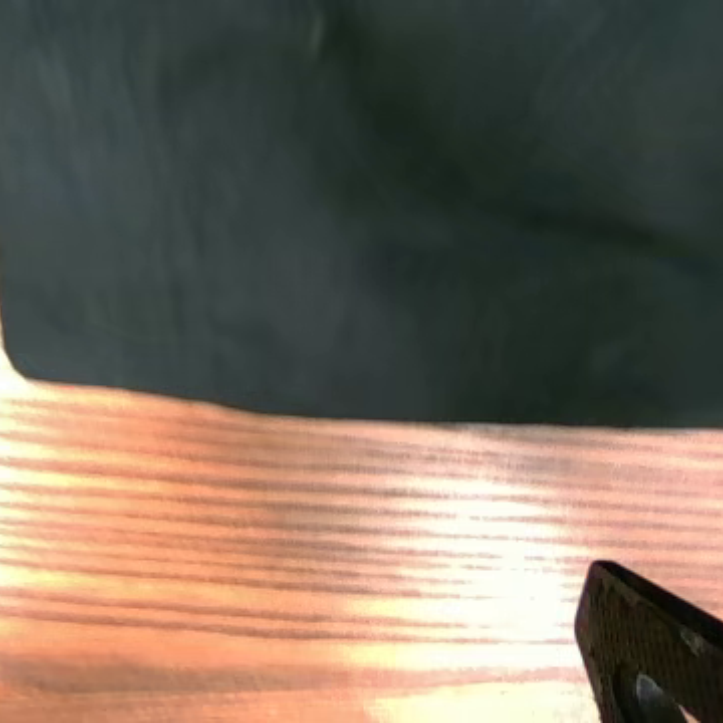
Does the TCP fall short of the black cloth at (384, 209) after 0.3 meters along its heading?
no
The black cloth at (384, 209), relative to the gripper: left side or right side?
right
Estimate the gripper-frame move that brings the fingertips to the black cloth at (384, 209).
right 0.036 meters, up 0.027 meters, forward 0.126 meters
